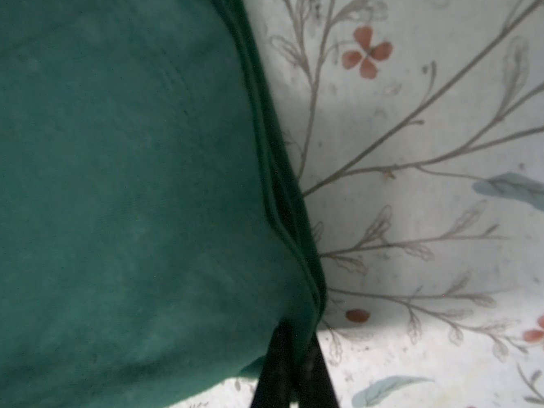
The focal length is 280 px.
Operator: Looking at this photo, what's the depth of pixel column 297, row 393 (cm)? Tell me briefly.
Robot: Pixel column 297, row 393 appears at a camera distance of 7.2cm.
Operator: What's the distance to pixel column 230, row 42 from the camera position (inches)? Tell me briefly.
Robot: The distance from the camera to pixel column 230, row 42 is 2.9in.
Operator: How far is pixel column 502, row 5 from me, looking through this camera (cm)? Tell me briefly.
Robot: Pixel column 502, row 5 sits 5.9cm from the camera.
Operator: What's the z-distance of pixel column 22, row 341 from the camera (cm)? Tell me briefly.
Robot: Pixel column 22, row 341 appears at a camera distance of 11.3cm.
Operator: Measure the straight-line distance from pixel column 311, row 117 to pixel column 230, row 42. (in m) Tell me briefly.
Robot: Straight-line distance, pixel column 311, row 117 to pixel column 230, row 42: 0.029m.
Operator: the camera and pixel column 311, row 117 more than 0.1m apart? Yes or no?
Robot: no
